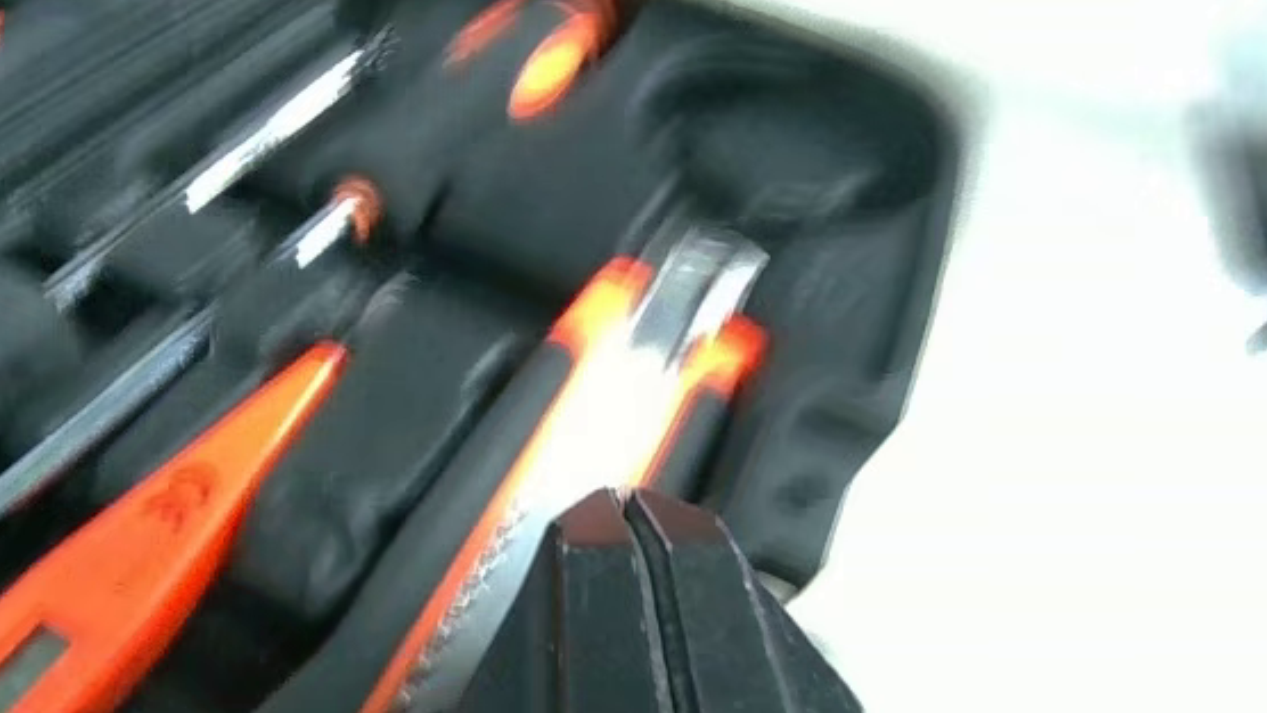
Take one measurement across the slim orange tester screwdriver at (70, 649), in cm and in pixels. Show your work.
Real size ~ 1.9 cm
Edges: (11, 587), (120, 701)
Size in pixels = sqrt((120 - 11)**2 + (701 - 587)**2) = 158 px
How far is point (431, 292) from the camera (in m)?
0.149
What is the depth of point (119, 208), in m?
0.147
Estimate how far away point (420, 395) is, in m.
0.130
